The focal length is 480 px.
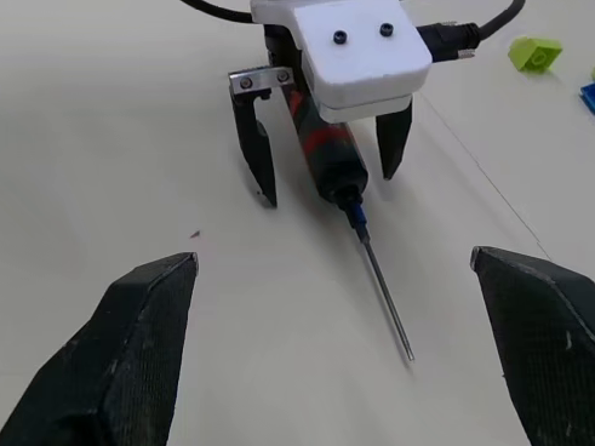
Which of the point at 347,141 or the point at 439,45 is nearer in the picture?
the point at 439,45

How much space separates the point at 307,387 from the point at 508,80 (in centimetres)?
36.1

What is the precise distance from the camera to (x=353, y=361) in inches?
9.79

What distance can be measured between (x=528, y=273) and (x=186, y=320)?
0.063m

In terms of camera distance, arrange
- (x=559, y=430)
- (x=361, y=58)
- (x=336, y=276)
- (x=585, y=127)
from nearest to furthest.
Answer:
(x=559, y=430) → (x=361, y=58) → (x=336, y=276) → (x=585, y=127)

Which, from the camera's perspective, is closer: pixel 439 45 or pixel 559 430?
pixel 559 430

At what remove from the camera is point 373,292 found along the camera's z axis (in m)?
0.277

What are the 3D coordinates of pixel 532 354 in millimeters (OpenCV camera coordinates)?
(38, 21, 78)

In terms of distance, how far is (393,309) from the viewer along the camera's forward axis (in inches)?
10.65

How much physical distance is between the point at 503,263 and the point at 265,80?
0.186 metres

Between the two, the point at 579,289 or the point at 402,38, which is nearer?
the point at 579,289

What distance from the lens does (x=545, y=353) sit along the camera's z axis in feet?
0.243

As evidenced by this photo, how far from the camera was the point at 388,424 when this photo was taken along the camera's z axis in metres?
0.233

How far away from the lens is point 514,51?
468 millimetres

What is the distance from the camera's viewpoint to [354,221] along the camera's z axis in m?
0.289

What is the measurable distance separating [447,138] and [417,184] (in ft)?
0.214

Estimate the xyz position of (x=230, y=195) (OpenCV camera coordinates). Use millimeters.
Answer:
(-40, -17, 291)

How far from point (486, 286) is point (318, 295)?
173 millimetres

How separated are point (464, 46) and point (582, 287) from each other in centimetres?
18.8

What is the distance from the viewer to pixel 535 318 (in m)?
0.078

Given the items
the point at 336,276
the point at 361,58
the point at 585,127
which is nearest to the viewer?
the point at 361,58

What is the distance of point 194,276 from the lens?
0.330 feet

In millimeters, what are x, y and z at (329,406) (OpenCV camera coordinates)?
(15, 89, 232)
